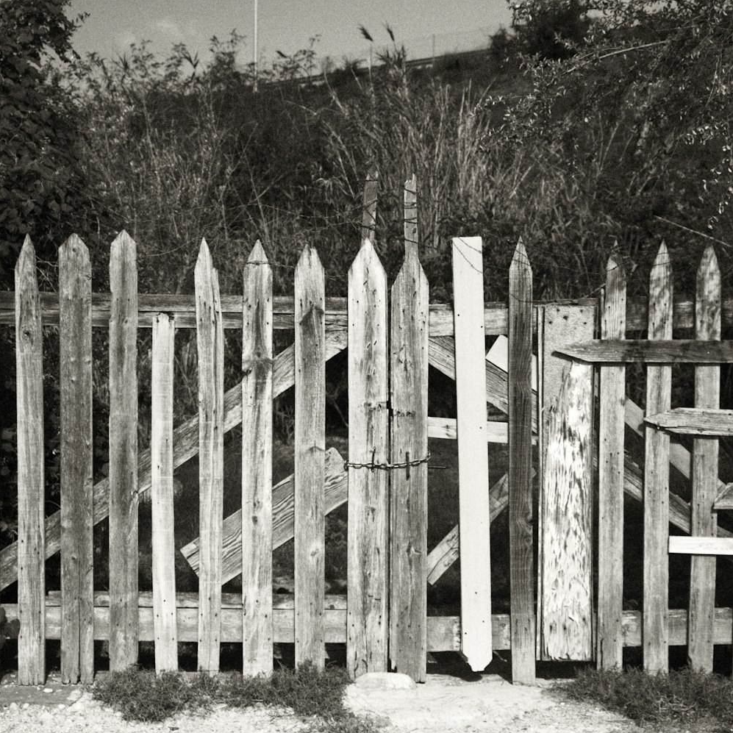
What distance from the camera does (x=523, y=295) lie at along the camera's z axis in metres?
3.69

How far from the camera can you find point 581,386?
3.72 meters

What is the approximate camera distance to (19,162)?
4.20 m

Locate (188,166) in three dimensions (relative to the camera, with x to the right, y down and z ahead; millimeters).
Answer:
(-2273, -2554, 11396)

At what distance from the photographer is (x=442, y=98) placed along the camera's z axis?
11015mm

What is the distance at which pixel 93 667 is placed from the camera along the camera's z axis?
3795 millimetres

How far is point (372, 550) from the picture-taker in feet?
12.3

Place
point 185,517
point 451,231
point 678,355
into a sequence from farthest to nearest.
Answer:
point 451,231, point 185,517, point 678,355

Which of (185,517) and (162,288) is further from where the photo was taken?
(162,288)

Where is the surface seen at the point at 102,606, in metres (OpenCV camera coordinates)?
(-1.12, 1.02, 3.79)

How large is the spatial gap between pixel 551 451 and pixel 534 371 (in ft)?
1.12

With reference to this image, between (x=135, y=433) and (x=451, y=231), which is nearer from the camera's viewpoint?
(x=135, y=433)

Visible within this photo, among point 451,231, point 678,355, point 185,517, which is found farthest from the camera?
point 451,231

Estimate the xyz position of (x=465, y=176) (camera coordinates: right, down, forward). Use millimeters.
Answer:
(1020, -1972, 9242)

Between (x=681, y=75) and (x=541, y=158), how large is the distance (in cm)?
577

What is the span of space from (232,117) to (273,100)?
5.49 ft

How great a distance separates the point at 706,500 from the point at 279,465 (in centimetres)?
449

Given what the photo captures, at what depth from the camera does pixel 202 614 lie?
375cm

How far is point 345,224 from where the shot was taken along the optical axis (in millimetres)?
9288

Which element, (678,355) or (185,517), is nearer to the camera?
(678,355)

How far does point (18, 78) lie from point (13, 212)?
2.70 ft

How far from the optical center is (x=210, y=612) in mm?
3746

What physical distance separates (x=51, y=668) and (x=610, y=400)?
2745mm
